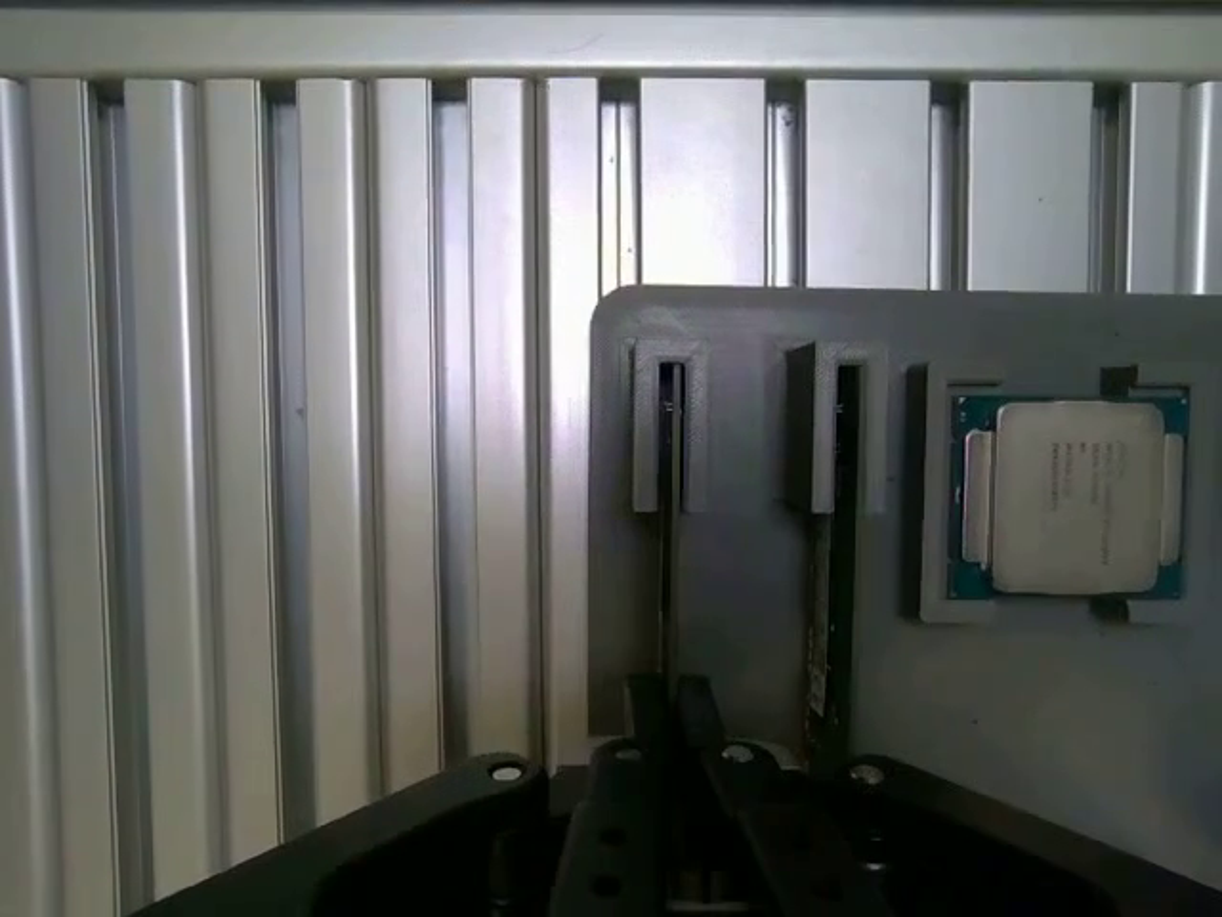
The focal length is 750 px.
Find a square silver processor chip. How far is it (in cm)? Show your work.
Pixel: (1070, 497)
Endpoints: (1078, 595), (1081, 400)
Span in pixels = √((1081 - 1078)² + (595 - 400)²) = 195 px
Actual span ≈ 4.2 cm
Distance = focal length · actual span / span in pixels = 750 · 4.2 / 195 = 16.2 cm
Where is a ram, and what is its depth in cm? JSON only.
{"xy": [667, 575], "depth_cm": 16.6}
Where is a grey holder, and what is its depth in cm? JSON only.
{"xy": [745, 633], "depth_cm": 17.4}
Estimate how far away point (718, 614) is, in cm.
17.3
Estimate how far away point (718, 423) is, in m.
0.172
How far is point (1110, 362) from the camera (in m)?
0.172
